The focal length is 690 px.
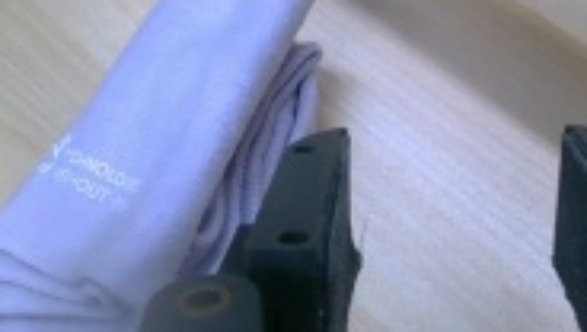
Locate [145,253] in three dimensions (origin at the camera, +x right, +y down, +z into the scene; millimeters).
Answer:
(-28, 17, 138)

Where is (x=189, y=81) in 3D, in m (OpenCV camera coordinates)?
(-0.021, -0.018, 0.150)

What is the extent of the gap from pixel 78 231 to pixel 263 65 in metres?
0.050

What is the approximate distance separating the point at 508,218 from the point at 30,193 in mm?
100

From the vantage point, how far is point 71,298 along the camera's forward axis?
139mm

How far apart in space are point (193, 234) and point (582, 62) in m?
0.098

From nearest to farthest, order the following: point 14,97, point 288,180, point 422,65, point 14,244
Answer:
point 288,180 < point 14,244 < point 422,65 < point 14,97

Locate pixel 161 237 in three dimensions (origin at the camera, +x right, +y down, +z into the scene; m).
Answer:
(-0.025, 0.014, 0.139)

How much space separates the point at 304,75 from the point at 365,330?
0.199ft

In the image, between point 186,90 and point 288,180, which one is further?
point 186,90

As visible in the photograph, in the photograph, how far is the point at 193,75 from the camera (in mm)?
150

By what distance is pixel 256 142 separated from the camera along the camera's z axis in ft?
0.519

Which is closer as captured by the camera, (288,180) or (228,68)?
(288,180)

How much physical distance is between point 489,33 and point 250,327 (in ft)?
0.411

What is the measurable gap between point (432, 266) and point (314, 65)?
56mm

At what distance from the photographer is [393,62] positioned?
0.562 ft

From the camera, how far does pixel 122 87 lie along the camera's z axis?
155mm

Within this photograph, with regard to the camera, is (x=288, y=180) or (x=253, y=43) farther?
(x=253, y=43)

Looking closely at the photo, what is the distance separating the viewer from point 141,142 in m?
0.146

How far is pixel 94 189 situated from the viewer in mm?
144

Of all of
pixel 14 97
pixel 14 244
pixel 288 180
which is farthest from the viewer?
pixel 14 97

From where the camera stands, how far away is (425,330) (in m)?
0.144

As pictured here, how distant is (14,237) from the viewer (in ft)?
0.473
